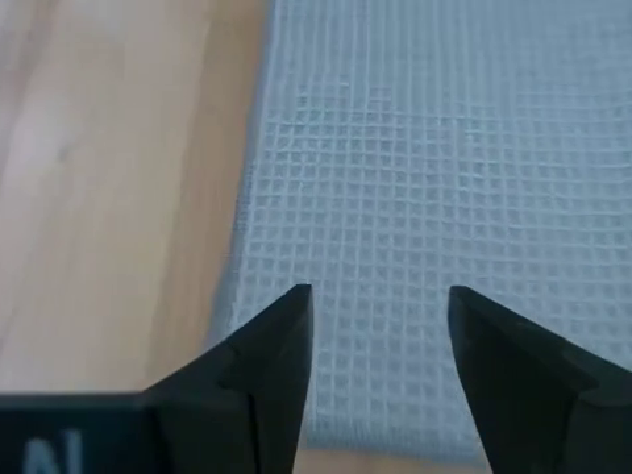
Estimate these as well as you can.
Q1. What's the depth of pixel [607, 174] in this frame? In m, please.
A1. Approximately 0.170 m.

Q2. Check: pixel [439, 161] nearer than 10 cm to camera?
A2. no

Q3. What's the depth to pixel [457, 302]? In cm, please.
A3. It's about 9.4 cm away.

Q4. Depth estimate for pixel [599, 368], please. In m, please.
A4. 0.061 m, roughly.

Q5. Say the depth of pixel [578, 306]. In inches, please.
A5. I'd say 6.1 in.

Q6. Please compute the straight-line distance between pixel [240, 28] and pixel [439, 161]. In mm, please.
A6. Close to 128 mm.

